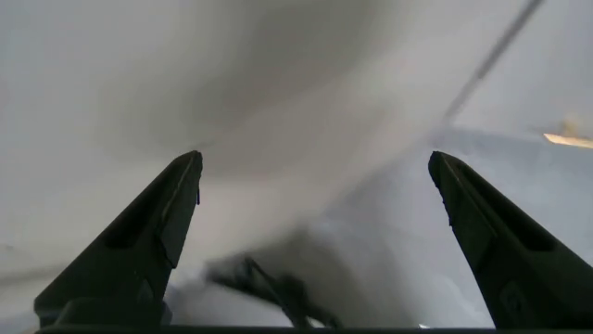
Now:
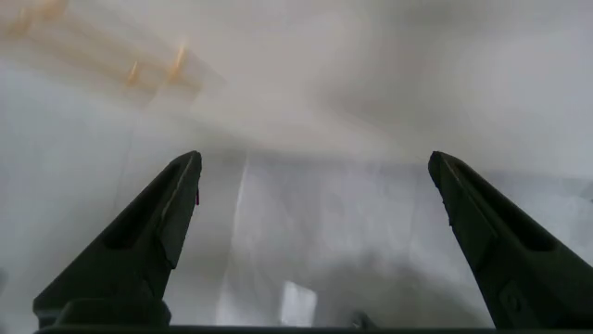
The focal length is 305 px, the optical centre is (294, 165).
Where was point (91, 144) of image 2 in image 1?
out of view
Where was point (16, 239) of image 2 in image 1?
out of view
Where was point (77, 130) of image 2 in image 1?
out of view
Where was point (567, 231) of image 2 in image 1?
[418, 167]
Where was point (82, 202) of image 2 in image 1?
out of view
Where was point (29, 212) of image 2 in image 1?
out of view
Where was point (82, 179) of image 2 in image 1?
out of view
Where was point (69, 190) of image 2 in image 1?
out of view
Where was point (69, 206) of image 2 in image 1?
out of view
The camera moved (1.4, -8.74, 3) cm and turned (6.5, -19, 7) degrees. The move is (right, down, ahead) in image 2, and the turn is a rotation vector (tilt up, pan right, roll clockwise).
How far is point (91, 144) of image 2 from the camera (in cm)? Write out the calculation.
Match in image 1: out of view, so can't triangulate
Depth by eye ≈ 63.2 cm
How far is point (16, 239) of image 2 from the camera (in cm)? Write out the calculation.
Match in image 1: out of view, so can't triangulate
Depth by eye ≈ 56.2 cm
